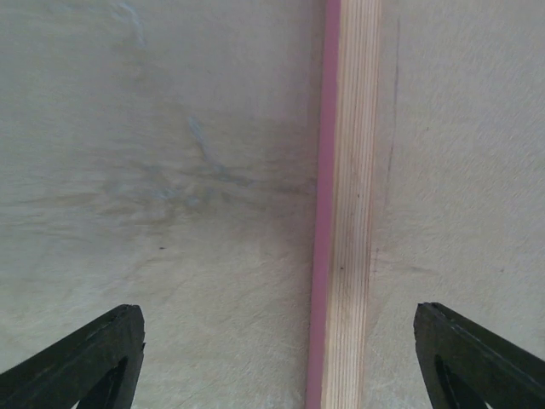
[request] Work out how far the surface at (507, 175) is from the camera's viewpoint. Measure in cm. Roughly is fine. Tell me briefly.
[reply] 14 centimetres, roughly.
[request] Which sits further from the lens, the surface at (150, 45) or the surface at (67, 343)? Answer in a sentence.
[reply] The surface at (150, 45) is farther.
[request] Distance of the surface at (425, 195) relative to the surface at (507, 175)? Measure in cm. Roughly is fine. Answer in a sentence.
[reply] It comes to 4 centimetres.
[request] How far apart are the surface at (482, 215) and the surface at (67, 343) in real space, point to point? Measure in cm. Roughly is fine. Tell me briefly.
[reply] Just about 16 centimetres.
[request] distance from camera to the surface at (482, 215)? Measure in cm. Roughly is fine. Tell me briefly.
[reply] 14 centimetres, roughly.
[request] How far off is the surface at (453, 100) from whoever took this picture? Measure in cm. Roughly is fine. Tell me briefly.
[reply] Estimated at 14 centimetres.
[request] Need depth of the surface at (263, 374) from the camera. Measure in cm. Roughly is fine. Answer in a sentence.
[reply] It's about 13 centimetres away.
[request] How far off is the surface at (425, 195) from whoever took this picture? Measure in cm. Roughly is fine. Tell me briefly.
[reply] 14 centimetres from the camera.
